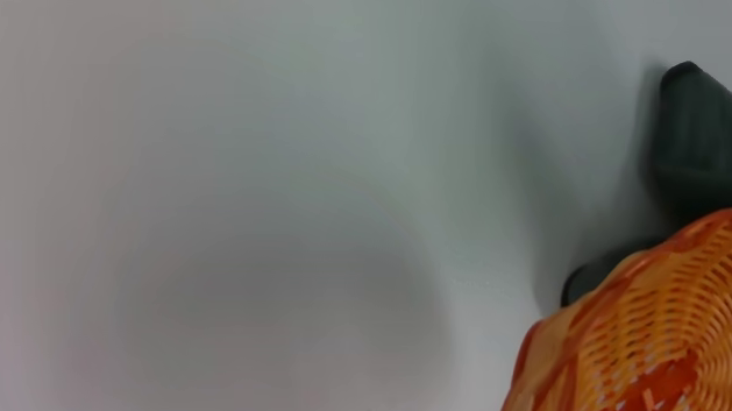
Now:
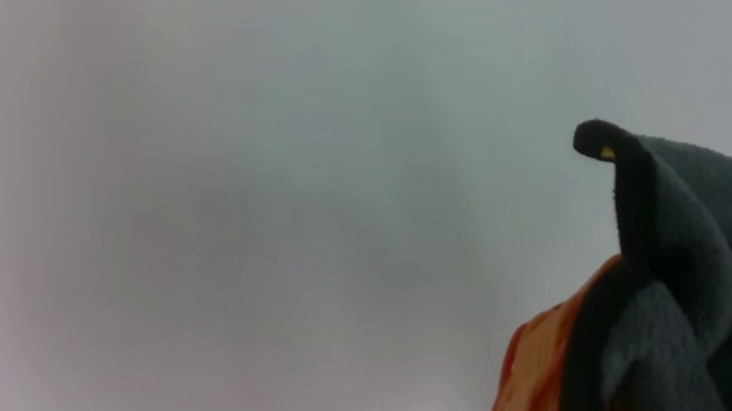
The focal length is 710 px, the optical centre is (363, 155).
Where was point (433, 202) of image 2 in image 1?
[436, 201]
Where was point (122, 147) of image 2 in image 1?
[137, 156]
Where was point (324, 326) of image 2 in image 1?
[332, 323]
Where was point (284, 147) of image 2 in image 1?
[291, 152]
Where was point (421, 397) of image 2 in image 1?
[428, 390]
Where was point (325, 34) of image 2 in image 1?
[328, 42]
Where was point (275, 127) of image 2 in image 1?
[281, 133]
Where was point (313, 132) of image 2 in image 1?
[318, 137]
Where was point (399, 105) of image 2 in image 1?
[401, 108]
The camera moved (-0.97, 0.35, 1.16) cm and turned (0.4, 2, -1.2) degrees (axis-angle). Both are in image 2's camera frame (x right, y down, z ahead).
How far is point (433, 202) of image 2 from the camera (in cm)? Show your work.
Same point in image 1: (436, 201)
Lens distortion: small
With the camera's turn undone = (436, 201) rotated by (-0.4, -2, 1.2) degrees = (410, 207)
Shift in x = 410 - 433 = -23 px
Pixels from centre = 410 - 363 = 47 px
Depth = (focal length * move right - pixels from centre * move ahead) / shift = (710 * (-0.97) - 47 * 1.16) / (-23) = (-688.7 - 54.52) / (-23) = -743.22 / (-23) = 32.3 cm
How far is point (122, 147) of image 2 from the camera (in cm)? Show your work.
Same point in image 1: (137, 156)
Lens distortion: small
With the camera's turn undone = (137, 156) rotated by (-0.4, -2, 1.2) degrees = (109, 156)
Shift in x = 109 - 122 = -13 px
Pixels from centre = 109 - 363 = -254 px
Depth = (focal length * move right - pixels from centre * move ahead) / shift = (710 * (-0.97) - (-254) * 1.16) / (-13) = (-688.7 - (-294.64)) / (-13) = -394.06 / (-13) = 30.3 cm
